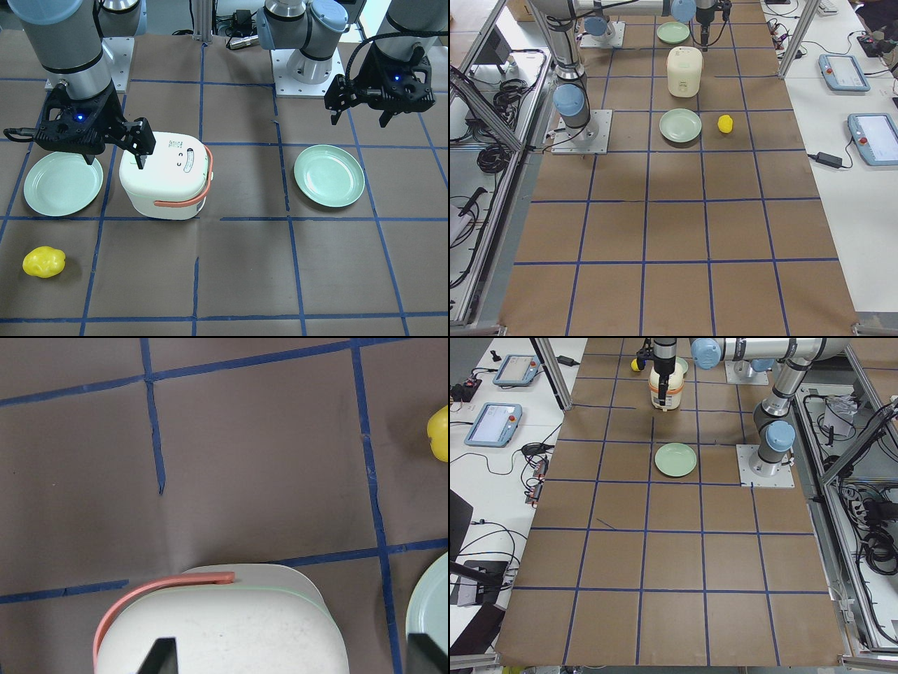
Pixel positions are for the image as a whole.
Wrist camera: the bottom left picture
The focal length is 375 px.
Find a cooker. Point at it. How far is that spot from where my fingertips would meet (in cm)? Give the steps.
Where the fingertips would meet: pixel (290, 645), depth ≈ 16.0 cm
Cooker: pixel (234, 637), depth ≈ 25.8 cm
Forward = object depth − fingertip depth = 25.8 − 16.0 = 9.8 cm
Right of the fingertips ≈ -3.1 cm
Down from the fingertips ≈ 3.2 cm
Distance = √(forward² + right² + down²) = √(9.8² + (-3.1)² + 3.2²) = 10.8 cm
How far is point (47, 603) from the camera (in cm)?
45.8
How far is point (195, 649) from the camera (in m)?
0.259
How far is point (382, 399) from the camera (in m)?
0.427
